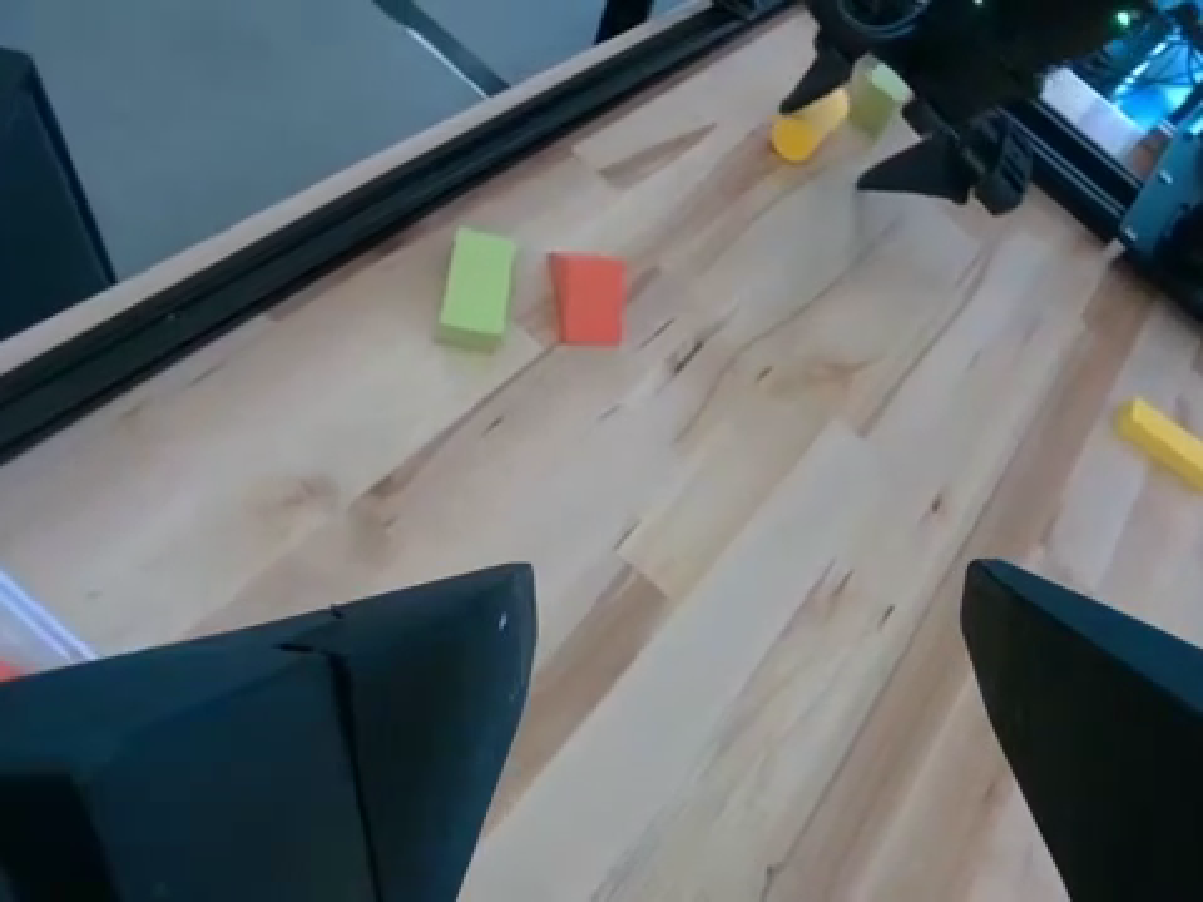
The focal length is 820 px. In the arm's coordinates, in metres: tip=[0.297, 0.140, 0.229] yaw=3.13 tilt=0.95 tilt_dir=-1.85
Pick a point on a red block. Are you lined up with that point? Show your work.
Red block: pixel (590, 276)
Going straight down, the gripper lands at: (490, 827)
Error right in the image ≈ 0.015 m
Error up in the image ≈ 0.257 m
Image right, in the arm's axes = (cos(yaw), sin(yaw)) = (cos(3.13), sin(3.13)) = (-1.000, 0.012)
Image up, in the arm's axes = (-sin(yaw), cos(yaw)) = (-0.012, -1.000)
Move = error right × image right + error up × image up = 0.015 × (-1.000, 0.012) + 0.257 × (-0.012, -1.000) = (-0.018, -0.257) m
Target = tip + move = (0.297, 0.140) + (-0.018, -0.257) = (0.279, -0.117) m
Distance to move = √((-0.018)² + (-0.257)²) = 0.258 m
Lined up (within 0.02 m)? 0.258 ≥ 0.02, so no
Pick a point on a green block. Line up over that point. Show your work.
Green block: pixel (474, 316)
Going straight down, the gripper lands at: (490, 827)
Error right in the image ≈ -0.038 m
Error up in the image ≈ 0.217 m
Image right, in the arm's axes = (cos(yaw), sin(yaw)) = (cos(3.13), sin(3.13)) = (-1.000, 0.012)
Image up, in the arm's axes = (-sin(yaw), cos(yaw)) = (-0.012, -1.000)
Move = error right × image right + error up × image up = -0.038 × (-1.000, 0.012) + 0.217 × (-0.012, -1.000) = (0.035, -0.217) m
Target = tip + move = (0.297, 0.140) + (0.035, -0.217) = (0.332, -0.077) m
Distance to move = √(0.035² + (-0.217)²) = 0.220 m
Lined up to begin with (within 0.02 m)? 0.220 ≥ 0.02, so no
